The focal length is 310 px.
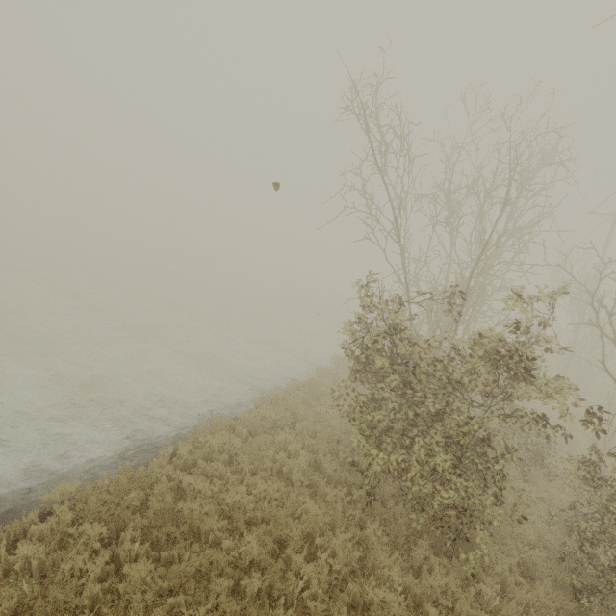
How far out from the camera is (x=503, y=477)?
613 centimetres

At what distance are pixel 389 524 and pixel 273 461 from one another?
3.23m

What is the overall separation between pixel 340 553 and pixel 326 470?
8.81ft

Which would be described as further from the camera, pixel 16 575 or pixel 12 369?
pixel 12 369

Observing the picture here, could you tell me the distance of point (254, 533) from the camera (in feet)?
19.1

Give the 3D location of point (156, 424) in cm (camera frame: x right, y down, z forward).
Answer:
(-476, 367, 966)

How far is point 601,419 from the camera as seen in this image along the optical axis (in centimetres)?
498

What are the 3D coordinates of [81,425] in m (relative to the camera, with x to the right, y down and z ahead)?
(-6.75, 3.51, 9.17)

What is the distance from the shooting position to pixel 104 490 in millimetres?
6598

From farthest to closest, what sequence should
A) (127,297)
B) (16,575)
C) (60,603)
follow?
(127,297) → (16,575) → (60,603)

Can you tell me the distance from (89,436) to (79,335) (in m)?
10.1

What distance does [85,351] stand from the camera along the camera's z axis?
48.0ft

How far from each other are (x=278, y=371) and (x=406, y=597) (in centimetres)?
1087

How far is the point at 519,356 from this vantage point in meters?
5.22

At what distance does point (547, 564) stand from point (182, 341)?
17.8 meters

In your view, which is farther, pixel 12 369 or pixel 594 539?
pixel 12 369

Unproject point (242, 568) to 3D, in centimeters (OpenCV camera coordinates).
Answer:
(-122, 483, 572)

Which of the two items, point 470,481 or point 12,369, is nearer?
point 470,481

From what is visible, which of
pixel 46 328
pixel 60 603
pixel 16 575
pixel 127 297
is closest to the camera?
pixel 60 603

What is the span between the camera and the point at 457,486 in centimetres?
590

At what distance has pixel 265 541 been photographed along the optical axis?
5.94m

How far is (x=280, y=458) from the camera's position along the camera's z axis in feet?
27.8
